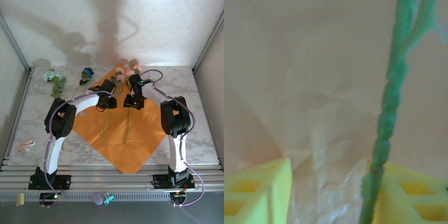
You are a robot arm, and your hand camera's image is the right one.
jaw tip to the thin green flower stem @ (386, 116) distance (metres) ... 0.041
